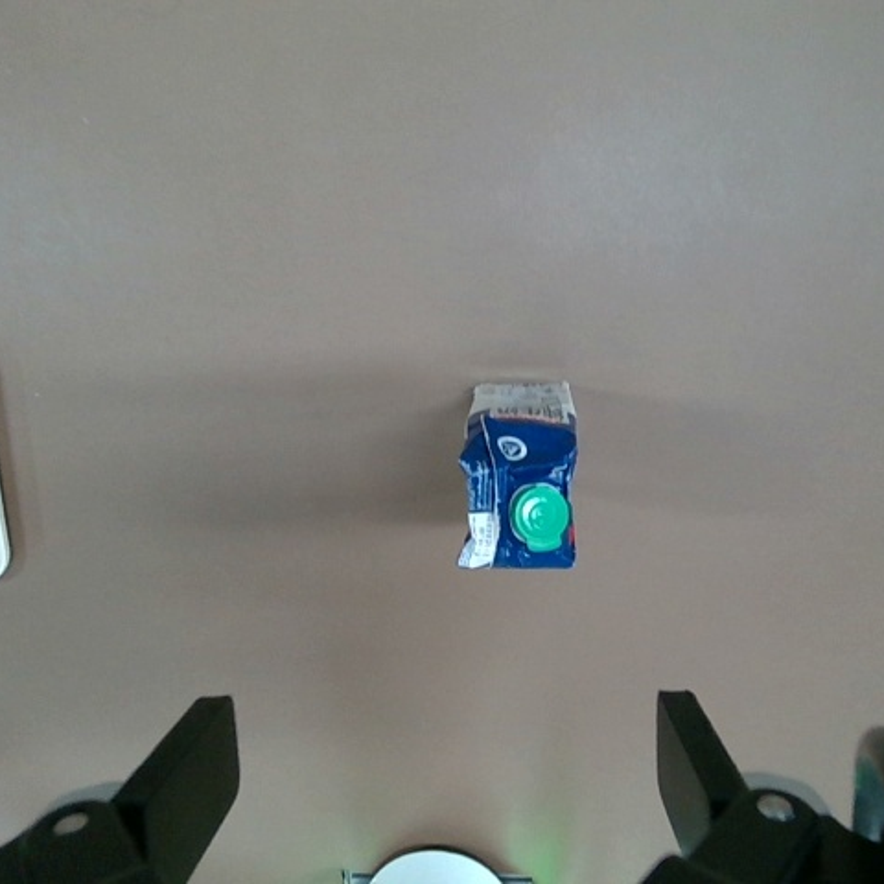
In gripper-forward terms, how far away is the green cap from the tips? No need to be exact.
Close to 23 cm.
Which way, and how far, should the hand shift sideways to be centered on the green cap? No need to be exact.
4 cm right or so.
